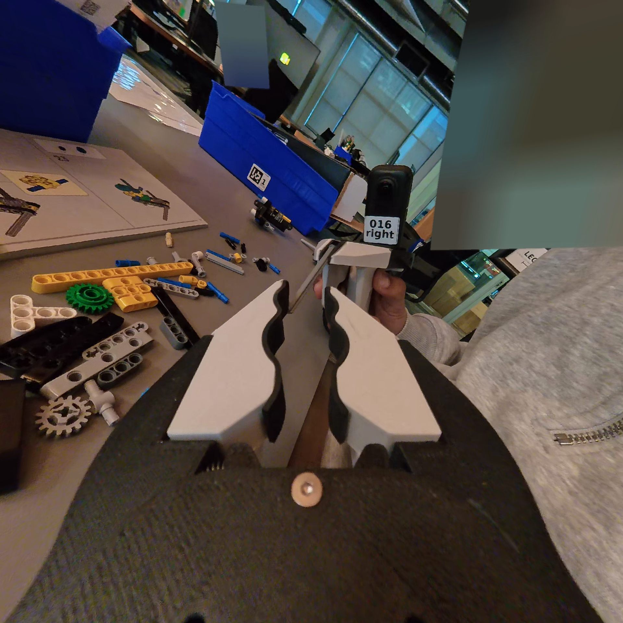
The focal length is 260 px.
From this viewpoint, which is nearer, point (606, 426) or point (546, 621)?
point (546, 621)

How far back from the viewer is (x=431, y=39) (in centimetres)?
371.1

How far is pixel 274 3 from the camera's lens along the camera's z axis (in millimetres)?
4486

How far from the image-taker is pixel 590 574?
0.362 feet

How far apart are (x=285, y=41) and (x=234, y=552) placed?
6678 mm

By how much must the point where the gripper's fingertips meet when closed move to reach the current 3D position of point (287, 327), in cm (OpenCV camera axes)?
(-2.4, 3.1, 11.6)

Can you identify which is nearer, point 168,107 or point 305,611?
point 305,611

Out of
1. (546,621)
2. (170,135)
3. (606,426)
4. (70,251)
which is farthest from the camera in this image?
(170,135)

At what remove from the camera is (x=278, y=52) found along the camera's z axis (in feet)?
15.447

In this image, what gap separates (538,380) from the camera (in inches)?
7.20

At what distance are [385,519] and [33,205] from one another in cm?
26.2

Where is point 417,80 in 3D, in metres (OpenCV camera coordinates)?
(1.883, -4.103, 4.645)

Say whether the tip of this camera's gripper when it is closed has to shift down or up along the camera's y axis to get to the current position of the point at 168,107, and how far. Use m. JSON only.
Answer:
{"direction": "up", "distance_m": 0.406}

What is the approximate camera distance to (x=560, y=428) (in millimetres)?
155

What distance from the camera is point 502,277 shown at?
11.365 ft

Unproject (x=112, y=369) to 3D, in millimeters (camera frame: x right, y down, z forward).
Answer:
(-103, 30, 135)

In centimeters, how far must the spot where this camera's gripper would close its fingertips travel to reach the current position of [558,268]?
24.7

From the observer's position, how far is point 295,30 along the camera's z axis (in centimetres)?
456.6

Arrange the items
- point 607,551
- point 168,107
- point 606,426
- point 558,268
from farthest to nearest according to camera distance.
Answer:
1. point 168,107
2. point 558,268
3. point 606,426
4. point 607,551

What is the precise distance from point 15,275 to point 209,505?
18.1 centimetres

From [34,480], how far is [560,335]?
0.996 feet

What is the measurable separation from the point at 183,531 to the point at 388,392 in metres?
0.055

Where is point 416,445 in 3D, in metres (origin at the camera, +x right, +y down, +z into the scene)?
(0.025, 0.032, 0.062)

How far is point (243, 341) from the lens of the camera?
3.63 inches

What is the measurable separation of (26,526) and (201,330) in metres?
0.123

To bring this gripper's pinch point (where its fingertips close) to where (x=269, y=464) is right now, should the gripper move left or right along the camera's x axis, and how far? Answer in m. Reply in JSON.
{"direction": "left", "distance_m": 0.026}

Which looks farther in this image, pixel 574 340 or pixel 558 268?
pixel 558 268
